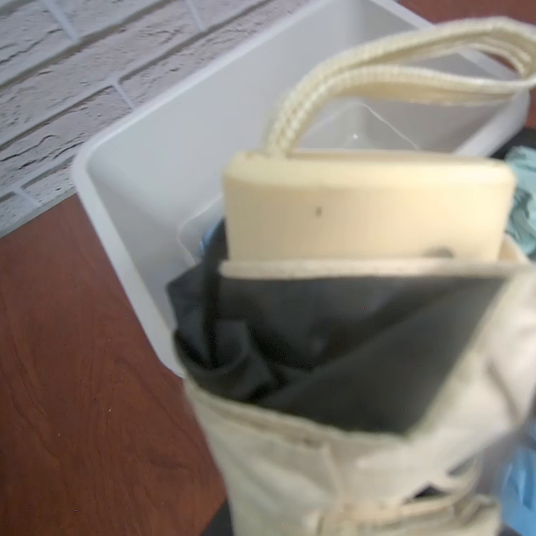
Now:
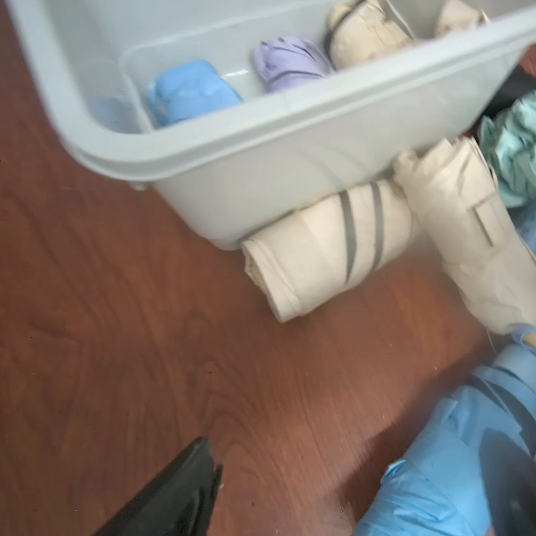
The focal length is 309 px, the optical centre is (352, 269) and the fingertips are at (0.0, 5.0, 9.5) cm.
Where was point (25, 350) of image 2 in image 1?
[153, 485]
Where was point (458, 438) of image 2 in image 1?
[520, 503]
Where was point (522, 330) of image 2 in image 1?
out of view
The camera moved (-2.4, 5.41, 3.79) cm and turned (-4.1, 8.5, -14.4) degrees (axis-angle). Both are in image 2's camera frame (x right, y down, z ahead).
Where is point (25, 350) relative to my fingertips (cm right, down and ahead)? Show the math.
In image 1: (153, 485)
Lens distortion: small, but non-square pixels can throw off triangulation
Estimated depth ≈ 21.7 cm
Right of the camera ≈ -23.1 cm
Down from the camera ≈ 5.3 cm
Offset = (right, down, depth) - fingertips = (-23.1, 5.3, 21.7) - (0.0, 5.0, 9.5) = (-23.1, 0.3, 12.2) cm
Between the fingers? no
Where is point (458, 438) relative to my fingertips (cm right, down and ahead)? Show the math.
In image 1: (520, 503)
Lens distortion: small, but non-square pixels can throw off triangulation
Estimated depth ≈ 19.2 cm
Right of the camera ≈ 6.6 cm
Down from the camera ≈ 9.8 cm
Offset = (right, down, depth) - fingertips = (6.6, 9.8, 19.2) - (0.0, 5.0, 9.5) = (6.6, 4.8, 9.7) cm
Between the fingers? no
